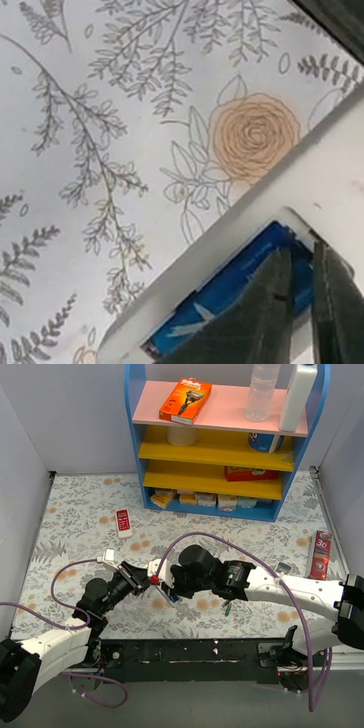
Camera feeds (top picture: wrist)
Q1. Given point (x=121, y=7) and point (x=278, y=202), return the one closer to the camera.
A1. point (x=278, y=202)

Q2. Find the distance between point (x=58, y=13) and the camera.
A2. 287 mm

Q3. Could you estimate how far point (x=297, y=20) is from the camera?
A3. 285 mm

